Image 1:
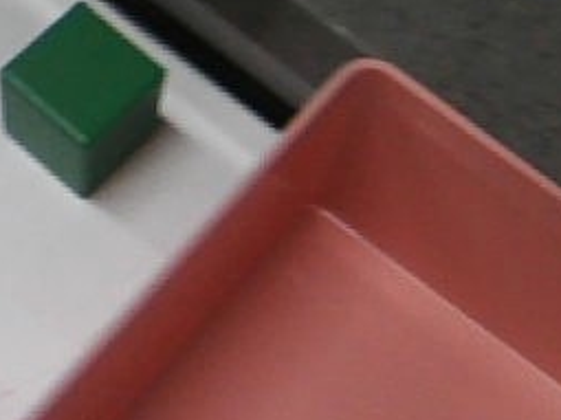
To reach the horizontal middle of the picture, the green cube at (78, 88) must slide right.
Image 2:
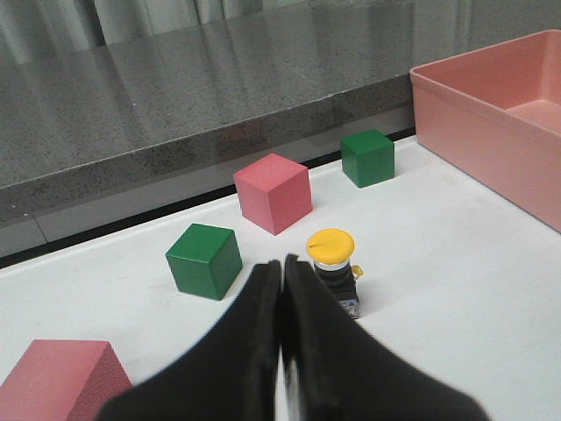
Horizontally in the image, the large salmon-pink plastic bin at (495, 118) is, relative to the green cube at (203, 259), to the right.
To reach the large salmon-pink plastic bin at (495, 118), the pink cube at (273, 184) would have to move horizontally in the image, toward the right.
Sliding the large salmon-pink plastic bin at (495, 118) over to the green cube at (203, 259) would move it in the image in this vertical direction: down.
